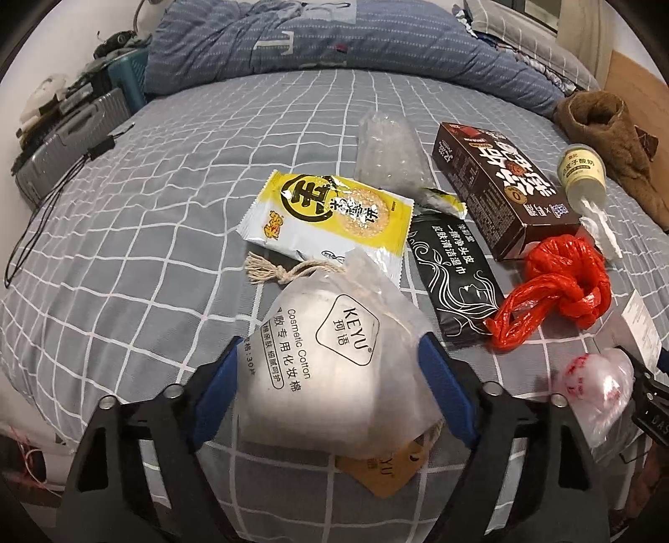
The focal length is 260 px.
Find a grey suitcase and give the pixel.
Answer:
[62, 138]

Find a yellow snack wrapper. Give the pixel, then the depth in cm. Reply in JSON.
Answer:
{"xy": [330, 217], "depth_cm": 17.5}

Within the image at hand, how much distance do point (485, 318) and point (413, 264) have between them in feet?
0.207

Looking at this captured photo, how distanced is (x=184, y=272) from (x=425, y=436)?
0.187 meters

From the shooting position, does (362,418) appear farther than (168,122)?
No

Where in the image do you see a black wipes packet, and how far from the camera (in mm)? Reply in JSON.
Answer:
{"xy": [455, 275], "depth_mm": 163}

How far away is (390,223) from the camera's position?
7.06 inches

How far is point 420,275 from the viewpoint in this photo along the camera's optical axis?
168 millimetres

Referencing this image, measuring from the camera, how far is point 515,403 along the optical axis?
60mm

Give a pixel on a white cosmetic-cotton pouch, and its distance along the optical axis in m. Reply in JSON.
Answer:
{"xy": [334, 368], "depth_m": 0.097}

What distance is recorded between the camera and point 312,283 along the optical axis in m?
0.121

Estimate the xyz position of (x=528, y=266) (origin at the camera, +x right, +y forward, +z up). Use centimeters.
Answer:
(13.9, 14.4, 0.6)

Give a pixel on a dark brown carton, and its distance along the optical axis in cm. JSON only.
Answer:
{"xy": [501, 183], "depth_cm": 16.0}

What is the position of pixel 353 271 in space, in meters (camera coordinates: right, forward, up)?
(0.011, 0.128, 0.001)

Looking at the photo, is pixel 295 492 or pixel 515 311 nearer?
pixel 295 492

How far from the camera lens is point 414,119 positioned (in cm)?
34.7

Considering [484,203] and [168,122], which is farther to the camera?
[168,122]

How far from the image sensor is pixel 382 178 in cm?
19.3

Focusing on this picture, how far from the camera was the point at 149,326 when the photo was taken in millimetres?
140

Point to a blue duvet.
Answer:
(334,37)

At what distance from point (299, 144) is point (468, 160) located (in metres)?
0.185

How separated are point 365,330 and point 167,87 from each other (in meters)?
0.974

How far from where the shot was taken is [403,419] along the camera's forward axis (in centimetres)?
9.4
